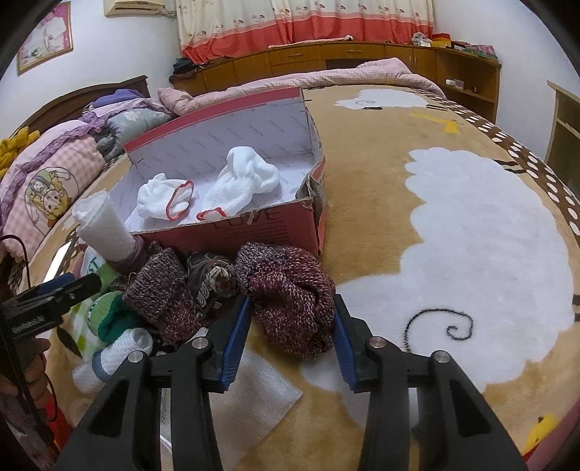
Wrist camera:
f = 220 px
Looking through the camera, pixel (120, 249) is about 11.9 centimeters away.
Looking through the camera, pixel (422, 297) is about 12.7 centimeters away.
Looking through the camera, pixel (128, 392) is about 4.3 centimeters away.
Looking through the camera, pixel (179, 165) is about 28.6 centimeters away.
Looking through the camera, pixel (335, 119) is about 39.8 centimeters away.
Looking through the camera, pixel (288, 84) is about 82.0 centimeters away.
